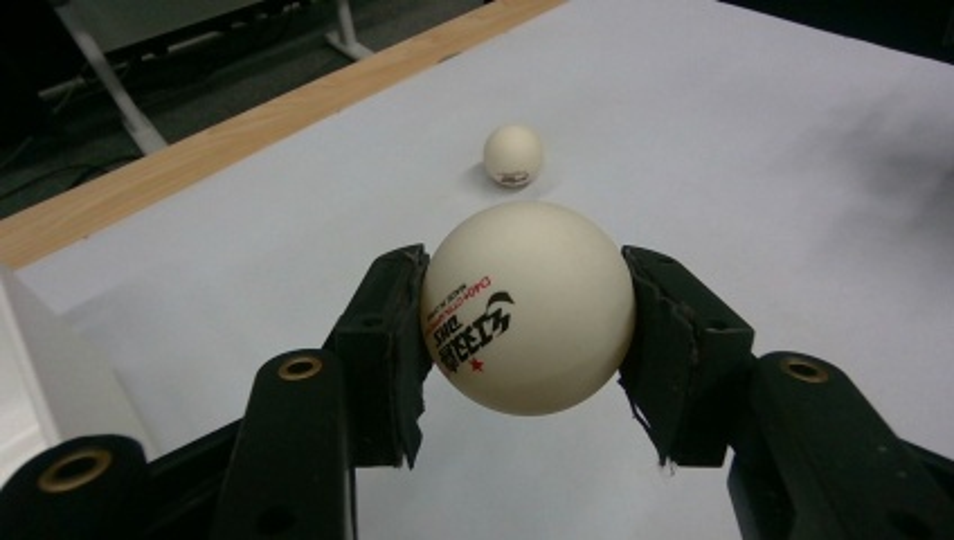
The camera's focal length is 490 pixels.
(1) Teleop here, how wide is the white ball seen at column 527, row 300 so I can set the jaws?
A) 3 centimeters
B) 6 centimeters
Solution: A)
